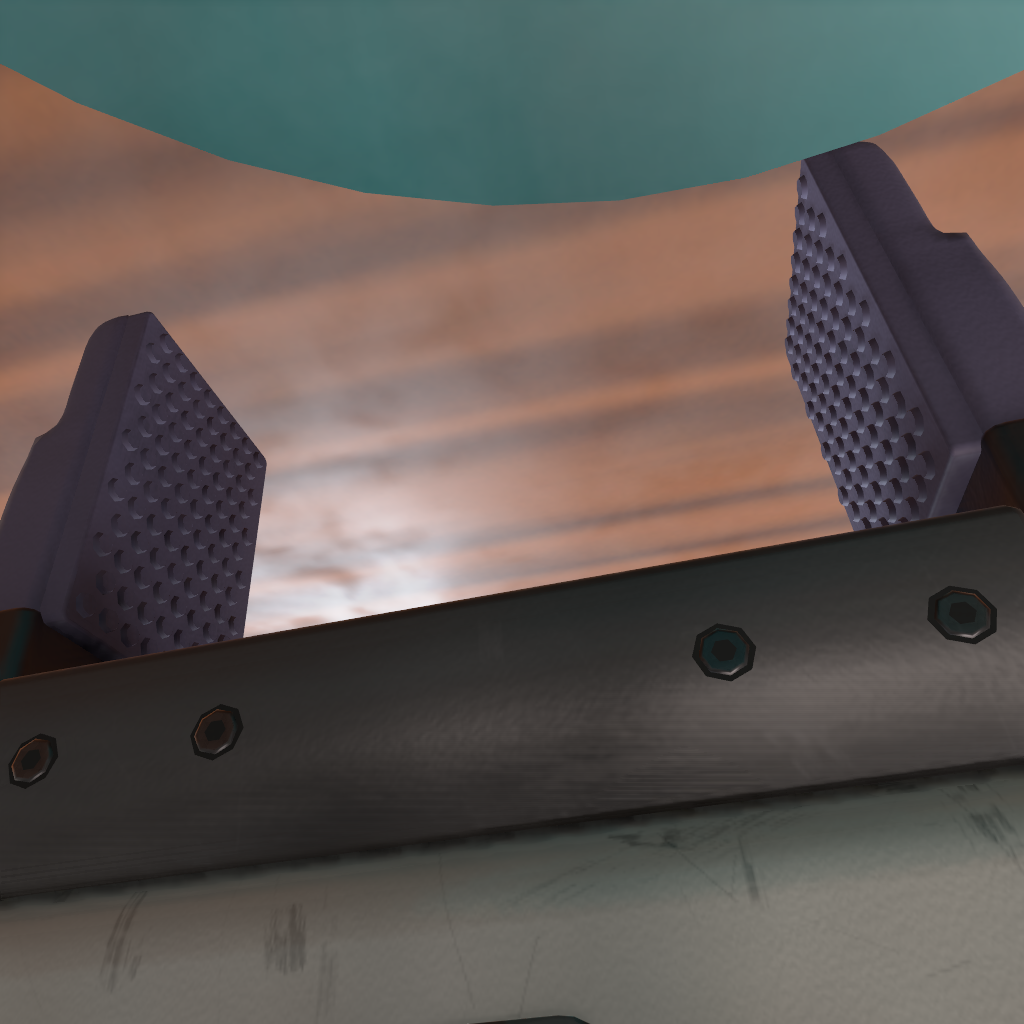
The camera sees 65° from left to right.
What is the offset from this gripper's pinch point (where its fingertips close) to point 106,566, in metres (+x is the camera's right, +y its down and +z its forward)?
(-0.046, 0.036, -0.030)

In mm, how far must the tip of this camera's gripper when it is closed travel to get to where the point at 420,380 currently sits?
103

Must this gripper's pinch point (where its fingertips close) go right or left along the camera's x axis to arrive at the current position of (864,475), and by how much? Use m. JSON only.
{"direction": "right", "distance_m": 0.049}

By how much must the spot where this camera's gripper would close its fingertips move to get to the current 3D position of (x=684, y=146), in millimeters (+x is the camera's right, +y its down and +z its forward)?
(16, 3, -71)

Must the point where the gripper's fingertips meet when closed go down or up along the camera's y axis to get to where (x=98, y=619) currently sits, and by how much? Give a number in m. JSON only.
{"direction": "down", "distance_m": 0.042}

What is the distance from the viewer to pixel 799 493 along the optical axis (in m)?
0.288

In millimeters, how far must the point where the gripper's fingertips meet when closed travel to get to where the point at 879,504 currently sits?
63

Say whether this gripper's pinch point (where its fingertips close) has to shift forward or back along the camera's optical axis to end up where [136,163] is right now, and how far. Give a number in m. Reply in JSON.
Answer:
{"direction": "forward", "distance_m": 0.042}

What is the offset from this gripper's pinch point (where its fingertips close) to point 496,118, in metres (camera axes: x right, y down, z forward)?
(0.003, 0.002, -0.074)

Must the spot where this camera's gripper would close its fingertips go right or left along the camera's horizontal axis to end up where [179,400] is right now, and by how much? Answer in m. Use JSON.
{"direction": "left", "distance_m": 0.047}

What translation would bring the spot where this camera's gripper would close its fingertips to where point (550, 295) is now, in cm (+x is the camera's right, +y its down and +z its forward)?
(1.4, -2.7, 7.9)

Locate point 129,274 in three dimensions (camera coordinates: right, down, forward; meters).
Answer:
(-0.092, -0.057, 0.193)

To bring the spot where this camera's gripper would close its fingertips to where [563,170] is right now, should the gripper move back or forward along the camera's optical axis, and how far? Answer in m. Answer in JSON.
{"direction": "back", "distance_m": 0.070}

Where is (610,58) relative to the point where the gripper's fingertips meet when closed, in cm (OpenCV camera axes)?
(1.0, 0.0, -7.7)

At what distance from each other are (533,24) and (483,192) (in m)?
0.012

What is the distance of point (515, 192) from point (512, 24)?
0.011 metres

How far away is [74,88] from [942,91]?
0.057m

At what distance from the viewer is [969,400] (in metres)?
0.078

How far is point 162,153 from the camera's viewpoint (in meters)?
0.169

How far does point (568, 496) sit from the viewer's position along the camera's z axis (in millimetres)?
279
